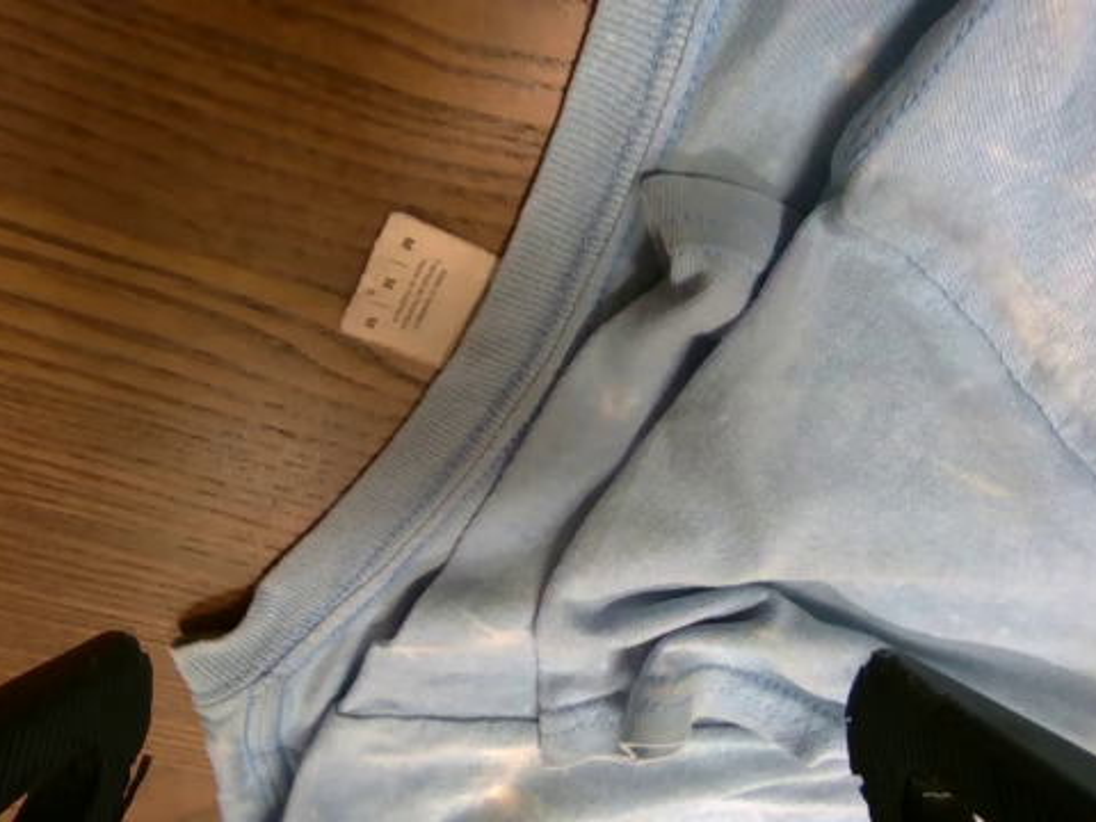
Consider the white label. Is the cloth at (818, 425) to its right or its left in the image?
Right
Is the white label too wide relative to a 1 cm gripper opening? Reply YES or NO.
YES
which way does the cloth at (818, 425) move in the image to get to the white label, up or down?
Up
